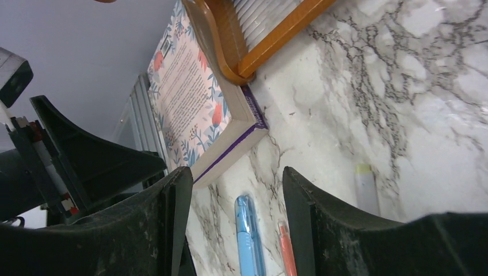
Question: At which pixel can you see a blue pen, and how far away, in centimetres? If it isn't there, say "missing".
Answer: (248, 236), 25.1 centimetres

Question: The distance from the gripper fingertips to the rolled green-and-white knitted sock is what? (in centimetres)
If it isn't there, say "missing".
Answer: missing

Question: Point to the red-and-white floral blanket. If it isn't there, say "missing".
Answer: missing

